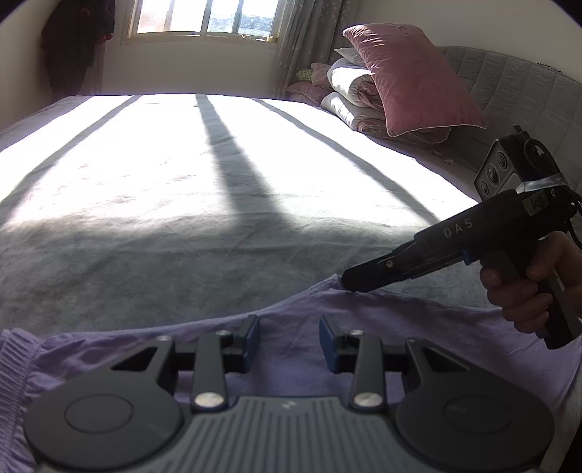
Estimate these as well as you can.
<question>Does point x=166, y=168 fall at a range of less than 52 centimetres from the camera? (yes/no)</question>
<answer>Yes.</answer>
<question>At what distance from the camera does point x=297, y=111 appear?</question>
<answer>Approx. 106.2 centimetres.</answer>
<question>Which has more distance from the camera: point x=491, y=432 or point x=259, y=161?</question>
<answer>Point x=259, y=161.</answer>
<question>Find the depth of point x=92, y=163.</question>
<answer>Approx. 33.8 centimetres.</answer>
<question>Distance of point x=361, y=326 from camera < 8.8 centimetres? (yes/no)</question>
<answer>No.</answer>
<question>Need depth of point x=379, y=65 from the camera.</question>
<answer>Approx. 80.9 centimetres.</answer>
